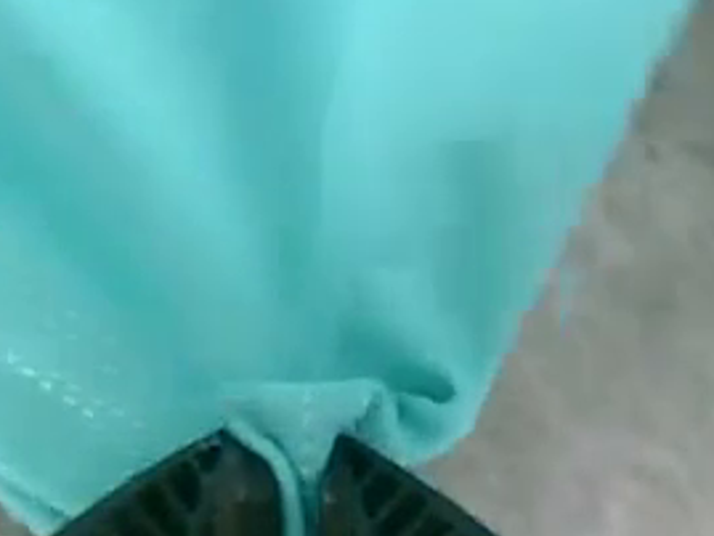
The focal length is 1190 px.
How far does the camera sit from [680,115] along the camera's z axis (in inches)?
8.47

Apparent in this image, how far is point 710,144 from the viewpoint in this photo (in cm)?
21.7

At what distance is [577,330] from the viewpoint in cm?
23.2

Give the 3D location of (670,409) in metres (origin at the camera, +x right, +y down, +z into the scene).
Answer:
(0.063, 0.028, 0.239)

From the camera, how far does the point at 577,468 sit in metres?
0.244

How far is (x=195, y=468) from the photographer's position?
125 mm

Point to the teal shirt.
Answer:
(112,30)

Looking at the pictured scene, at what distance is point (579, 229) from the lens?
224 millimetres

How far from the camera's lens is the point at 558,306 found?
0.230m

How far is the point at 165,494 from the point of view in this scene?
11.9 cm

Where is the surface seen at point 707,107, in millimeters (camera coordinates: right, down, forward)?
(63, -29, 215)
